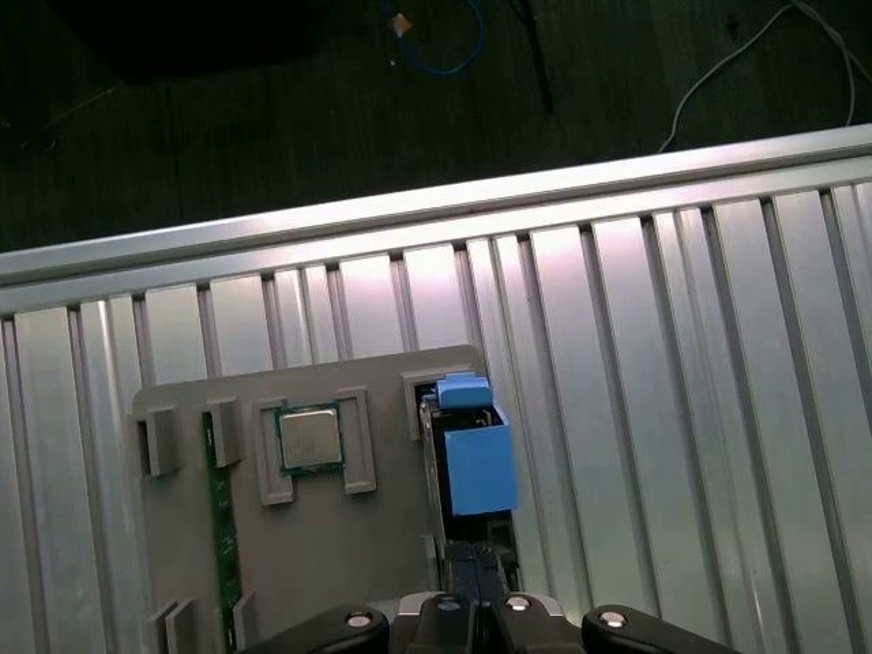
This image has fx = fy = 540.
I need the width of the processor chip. 3.5 centimetres.
